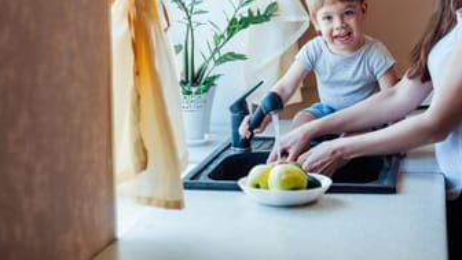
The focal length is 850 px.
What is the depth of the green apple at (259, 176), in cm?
173.5
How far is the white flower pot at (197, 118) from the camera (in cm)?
237.9
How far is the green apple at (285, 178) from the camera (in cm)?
168.4
